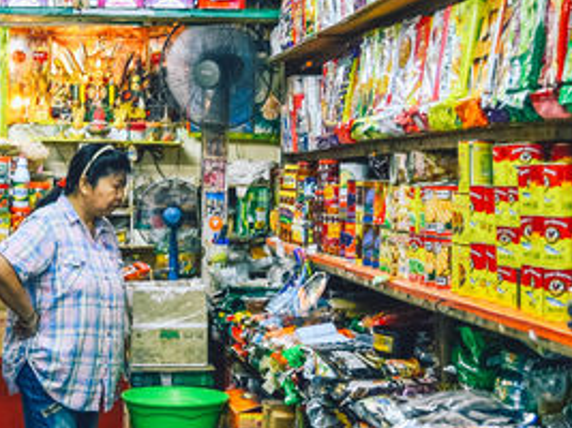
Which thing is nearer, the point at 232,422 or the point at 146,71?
the point at 232,422

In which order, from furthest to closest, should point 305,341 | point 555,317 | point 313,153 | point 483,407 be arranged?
point 313,153
point 305,341
point 483,407
point 555,317

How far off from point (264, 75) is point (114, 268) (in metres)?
2.37

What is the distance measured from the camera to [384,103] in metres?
3.67

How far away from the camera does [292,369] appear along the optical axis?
12.7 ft

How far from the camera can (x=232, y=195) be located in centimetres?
622

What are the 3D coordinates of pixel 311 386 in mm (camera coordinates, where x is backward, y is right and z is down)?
(-3674, 89, 638)

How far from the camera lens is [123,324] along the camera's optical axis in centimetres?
444

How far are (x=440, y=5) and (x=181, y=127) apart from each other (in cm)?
281

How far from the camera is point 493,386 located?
3.06 metres

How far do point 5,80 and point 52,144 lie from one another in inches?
20.5

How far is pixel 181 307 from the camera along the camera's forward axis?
4.99m

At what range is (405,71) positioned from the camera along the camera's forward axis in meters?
3.50

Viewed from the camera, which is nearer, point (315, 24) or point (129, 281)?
point (315, 24)

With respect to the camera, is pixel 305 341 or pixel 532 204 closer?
pixel 532 204

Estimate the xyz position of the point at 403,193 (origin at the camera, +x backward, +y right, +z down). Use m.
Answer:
(-3.42, 0.39, -0.07)

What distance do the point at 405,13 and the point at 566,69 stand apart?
1.64m

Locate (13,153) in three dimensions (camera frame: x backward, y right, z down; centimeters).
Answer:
(-586, -168, -38)

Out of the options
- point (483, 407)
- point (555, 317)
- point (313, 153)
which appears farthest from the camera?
point (313, 153)

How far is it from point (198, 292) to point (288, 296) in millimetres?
541

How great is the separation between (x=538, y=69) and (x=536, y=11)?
15 cm

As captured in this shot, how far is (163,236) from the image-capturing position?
6.14 metres

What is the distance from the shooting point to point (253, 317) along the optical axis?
189 inches
